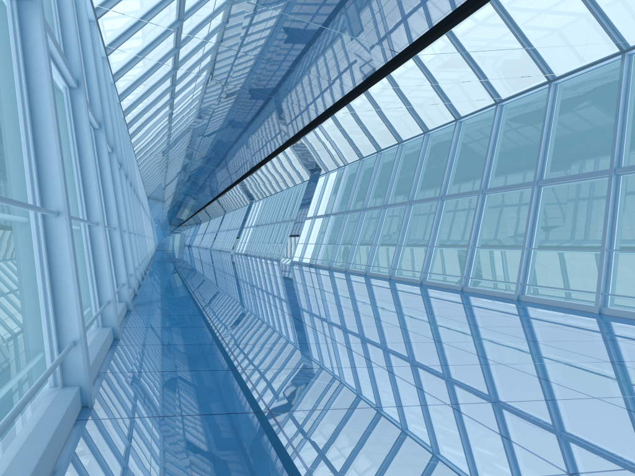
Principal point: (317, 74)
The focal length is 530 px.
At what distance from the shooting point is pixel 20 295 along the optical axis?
14.6m

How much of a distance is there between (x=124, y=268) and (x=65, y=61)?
3224 millimetres

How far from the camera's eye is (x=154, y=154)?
22.3 metres

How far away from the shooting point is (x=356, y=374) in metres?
3.58

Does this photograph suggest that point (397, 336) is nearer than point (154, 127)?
Yes

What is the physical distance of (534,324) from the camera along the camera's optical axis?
21.3 ft

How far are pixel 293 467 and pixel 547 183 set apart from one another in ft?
31.7

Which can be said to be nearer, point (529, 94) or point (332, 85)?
point (332, 85)

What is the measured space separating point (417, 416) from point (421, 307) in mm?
5599

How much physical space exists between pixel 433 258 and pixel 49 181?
117ft

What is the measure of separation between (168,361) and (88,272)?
142ft

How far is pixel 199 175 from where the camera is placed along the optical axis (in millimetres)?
25324

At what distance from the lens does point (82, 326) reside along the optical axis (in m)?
2.74

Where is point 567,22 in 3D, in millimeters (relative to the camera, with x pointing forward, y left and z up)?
(7313, -3485, 723)

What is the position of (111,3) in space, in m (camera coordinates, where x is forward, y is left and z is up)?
(8.42, 3.29, 1.14)

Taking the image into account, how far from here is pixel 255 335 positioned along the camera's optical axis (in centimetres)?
494

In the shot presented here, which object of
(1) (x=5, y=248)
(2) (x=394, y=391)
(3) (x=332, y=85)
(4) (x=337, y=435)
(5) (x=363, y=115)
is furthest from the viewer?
(1) (x=5, y=248)

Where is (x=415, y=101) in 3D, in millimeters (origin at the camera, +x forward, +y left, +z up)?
(11473, -2148, -601)

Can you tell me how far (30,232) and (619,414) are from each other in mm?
15036

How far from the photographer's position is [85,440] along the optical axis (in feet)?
7.26

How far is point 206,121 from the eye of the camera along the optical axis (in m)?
14.5

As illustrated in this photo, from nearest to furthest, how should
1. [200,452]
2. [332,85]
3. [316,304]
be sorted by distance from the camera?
1. [200,452]
2. [316,304]
3. [332,85]
